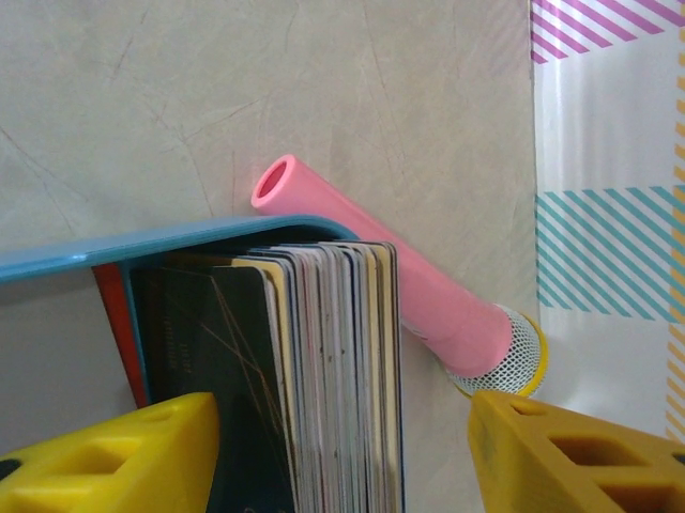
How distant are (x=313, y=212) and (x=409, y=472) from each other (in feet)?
0.533

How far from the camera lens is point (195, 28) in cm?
13.1

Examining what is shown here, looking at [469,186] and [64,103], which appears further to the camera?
[469,186]

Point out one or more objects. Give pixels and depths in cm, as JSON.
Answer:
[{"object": "pink cylindrical toy microphone", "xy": [407, 288], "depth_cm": 16.6}]

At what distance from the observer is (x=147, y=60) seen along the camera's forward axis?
12.2 cm

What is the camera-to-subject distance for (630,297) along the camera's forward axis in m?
0.283

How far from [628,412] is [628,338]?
0.058 metres

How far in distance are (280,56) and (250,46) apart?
12mm

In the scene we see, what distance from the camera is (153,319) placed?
11.5 centimetres

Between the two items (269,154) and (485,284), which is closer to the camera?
(269,154)

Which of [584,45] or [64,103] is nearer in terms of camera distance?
[64,103]

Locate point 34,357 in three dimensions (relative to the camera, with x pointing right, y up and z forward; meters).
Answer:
(-0.079, -0.026, 0.109)

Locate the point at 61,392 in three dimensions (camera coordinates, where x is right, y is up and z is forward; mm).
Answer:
(-75, -37, 113)

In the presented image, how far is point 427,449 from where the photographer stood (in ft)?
0.770

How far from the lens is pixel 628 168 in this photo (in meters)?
0.267

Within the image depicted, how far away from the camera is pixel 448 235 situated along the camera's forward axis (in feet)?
0.762

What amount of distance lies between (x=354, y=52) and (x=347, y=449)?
0.152 m

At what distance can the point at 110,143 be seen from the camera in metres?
0.117
